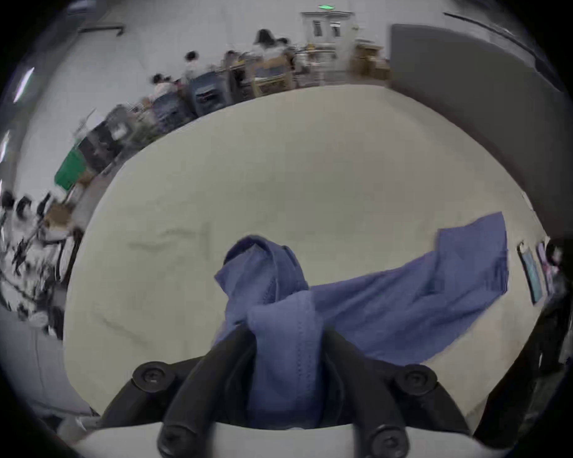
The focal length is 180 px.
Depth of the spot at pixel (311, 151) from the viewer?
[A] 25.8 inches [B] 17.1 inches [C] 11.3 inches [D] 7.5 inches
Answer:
B
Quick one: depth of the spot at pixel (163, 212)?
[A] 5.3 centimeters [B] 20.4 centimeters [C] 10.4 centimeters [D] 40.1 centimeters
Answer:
D
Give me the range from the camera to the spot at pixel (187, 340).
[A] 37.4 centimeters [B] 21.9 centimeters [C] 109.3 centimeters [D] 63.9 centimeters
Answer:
B
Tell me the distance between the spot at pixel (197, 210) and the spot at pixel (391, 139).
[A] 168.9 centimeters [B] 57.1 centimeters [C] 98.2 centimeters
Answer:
B
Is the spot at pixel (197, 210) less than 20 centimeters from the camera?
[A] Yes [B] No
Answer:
B
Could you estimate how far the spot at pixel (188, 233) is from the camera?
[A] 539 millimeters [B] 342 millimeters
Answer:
B
